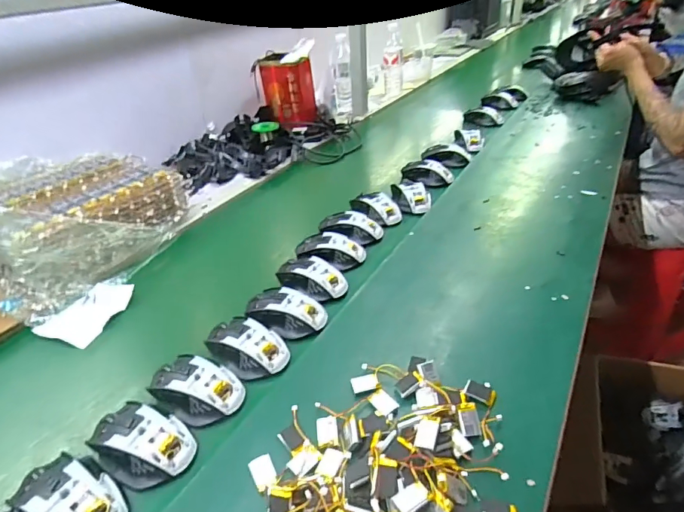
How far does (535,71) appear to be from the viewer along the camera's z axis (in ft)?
6.42

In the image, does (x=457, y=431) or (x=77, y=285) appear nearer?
(x=457, y=431)

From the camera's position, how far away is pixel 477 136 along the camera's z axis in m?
1.13

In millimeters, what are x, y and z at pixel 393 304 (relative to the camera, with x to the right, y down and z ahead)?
(76, 72, 650)

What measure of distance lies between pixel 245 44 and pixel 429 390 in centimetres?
108.9

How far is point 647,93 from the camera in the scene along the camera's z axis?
1108 millimetres

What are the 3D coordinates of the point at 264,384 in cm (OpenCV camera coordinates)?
(-9.3, 15.5, 53.1)

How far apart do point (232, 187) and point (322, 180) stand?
310 mm

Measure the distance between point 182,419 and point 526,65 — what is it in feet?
6.68

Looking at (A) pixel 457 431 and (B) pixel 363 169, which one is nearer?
(A) pixel 457 431

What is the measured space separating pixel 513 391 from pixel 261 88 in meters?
1.11

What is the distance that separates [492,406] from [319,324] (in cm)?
24.0

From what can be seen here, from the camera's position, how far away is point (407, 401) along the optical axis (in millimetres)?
489

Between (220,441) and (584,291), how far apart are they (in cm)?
52.5

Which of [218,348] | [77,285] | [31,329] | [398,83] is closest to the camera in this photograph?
[218,348]

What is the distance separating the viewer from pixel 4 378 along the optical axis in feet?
1.89

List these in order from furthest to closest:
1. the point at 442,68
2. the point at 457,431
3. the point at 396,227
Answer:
the point at 442,68
the point at 396,227
the point at 457,431

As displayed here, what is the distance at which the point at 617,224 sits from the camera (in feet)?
4.19

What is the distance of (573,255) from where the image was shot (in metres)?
0.70

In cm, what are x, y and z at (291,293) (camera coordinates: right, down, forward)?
(-7.1, 5.3, 62.5)

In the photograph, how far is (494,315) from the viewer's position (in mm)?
620

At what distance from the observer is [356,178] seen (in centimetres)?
137.8

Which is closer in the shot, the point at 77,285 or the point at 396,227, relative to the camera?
the point at 77,285
